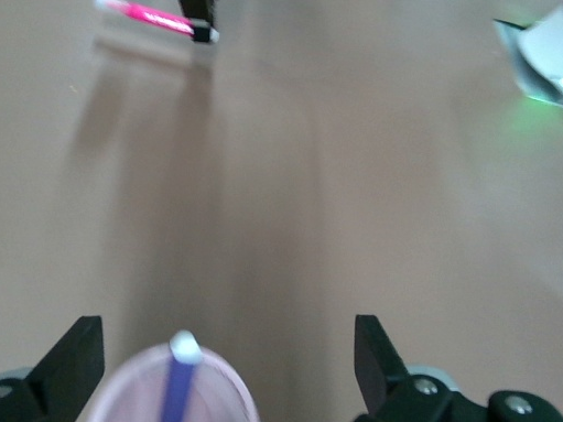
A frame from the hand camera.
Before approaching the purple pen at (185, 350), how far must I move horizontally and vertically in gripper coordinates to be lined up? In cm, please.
Left by 2.9 cm, then down by 4.8 cm.
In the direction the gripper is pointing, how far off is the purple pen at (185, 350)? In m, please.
0.067 m.
